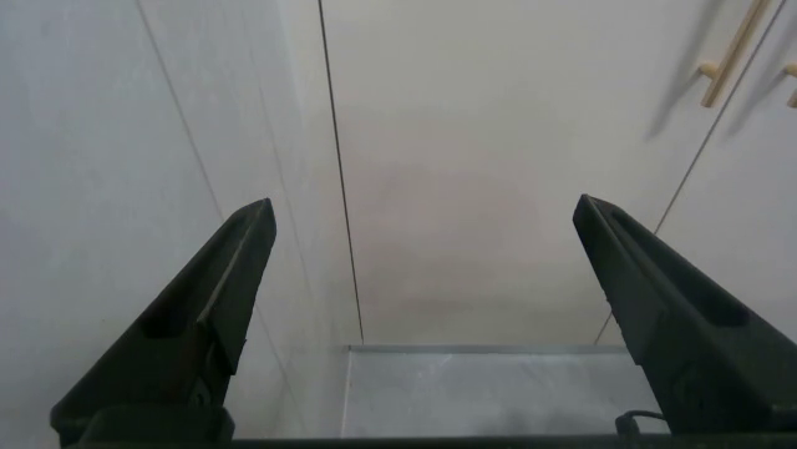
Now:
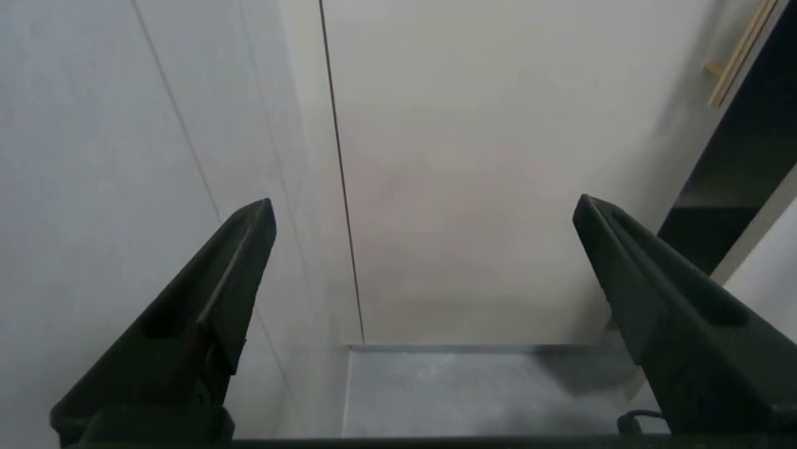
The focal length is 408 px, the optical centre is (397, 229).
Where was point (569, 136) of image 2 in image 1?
[566, 136]
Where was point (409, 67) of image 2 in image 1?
[407, 69]
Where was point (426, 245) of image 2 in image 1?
[425, 245]
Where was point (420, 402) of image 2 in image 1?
[419, 402]
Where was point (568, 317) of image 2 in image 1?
[566, 317]
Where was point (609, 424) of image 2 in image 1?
[608, 425]
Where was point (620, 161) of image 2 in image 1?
[617, 161]
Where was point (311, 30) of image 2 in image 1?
[311, 32]
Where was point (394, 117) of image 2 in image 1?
[392, 118]
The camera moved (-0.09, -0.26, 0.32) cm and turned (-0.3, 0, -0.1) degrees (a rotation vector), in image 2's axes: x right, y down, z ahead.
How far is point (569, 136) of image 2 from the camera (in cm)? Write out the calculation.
Same point in image 1: (566, 136)
Lens distortion: small
Corrected for the turn = (566, 136) rotated by (0.3, 0, 0.1) degrees = (566, 134)
Shift in x = 566 - 569 = -3 px, too small to triangulate
Estimated depth: about 41.0 cm
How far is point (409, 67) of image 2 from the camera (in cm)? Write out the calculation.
Same point in image 1: (407, 69)
Lens distortion: small
Corrected for the turn = (407, 69) rotated by (0.3, 0, 0.1) degrees = (407, 67)
Shift in x = 407 - 409 = -2 px, too small to triangulate
Estimated depth: about 35.9 cm
